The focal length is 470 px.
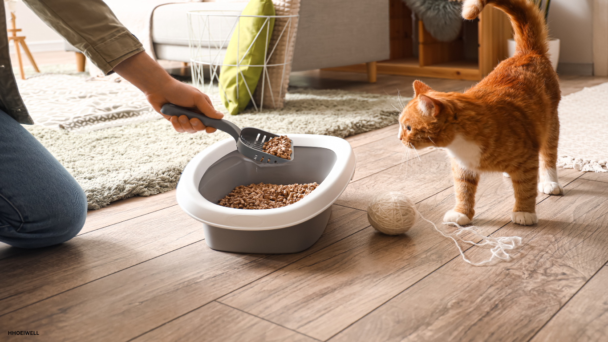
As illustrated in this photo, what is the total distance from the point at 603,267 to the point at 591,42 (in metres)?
2.75

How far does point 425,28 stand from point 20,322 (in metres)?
3.07

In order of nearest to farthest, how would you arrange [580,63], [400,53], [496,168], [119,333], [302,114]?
[119,333] → [496,168] → [302,114] → [580,63] → [400,53]

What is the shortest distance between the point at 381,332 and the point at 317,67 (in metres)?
2.23

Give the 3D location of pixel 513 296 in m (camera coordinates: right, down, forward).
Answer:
(0.35, 0.21, 0.79)

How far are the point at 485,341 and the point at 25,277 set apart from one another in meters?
0.84

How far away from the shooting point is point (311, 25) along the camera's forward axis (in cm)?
266

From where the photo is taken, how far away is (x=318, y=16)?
105 inches

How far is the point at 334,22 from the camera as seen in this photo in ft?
9.08

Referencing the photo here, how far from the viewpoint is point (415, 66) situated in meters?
3.39

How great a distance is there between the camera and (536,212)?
1140 millimetres

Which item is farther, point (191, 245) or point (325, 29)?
point (325, 29)

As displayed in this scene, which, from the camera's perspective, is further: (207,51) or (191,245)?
(207,51)

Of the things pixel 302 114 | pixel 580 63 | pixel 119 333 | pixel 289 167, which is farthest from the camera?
pixel 580 63

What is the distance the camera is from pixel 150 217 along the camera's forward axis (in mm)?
1203

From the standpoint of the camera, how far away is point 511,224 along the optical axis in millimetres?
1072

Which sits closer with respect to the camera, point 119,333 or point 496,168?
point 119,333

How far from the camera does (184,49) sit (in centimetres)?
283

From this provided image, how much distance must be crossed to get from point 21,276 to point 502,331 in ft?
2.87

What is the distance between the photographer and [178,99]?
101cm

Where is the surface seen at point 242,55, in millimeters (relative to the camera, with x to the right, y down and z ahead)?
(-283, -532, 2176)

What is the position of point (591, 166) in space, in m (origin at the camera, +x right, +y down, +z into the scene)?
(0.87, -0.01, 1.42)

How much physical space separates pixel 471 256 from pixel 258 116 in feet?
4.68
